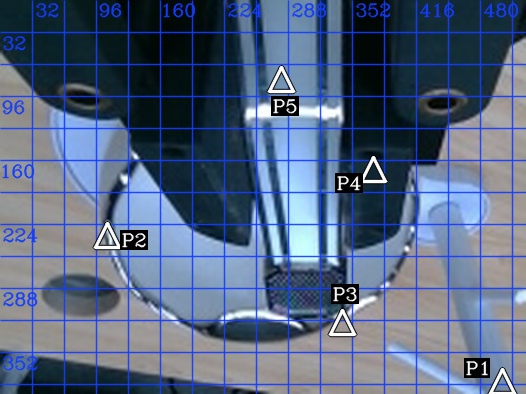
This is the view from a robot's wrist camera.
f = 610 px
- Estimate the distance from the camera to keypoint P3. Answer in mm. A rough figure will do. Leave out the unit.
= 476
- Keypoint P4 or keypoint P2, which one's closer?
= keypoint P4
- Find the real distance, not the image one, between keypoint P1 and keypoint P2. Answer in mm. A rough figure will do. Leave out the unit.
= 194
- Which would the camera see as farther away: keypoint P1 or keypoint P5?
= keypoint P1
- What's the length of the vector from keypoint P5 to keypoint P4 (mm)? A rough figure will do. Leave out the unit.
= 18
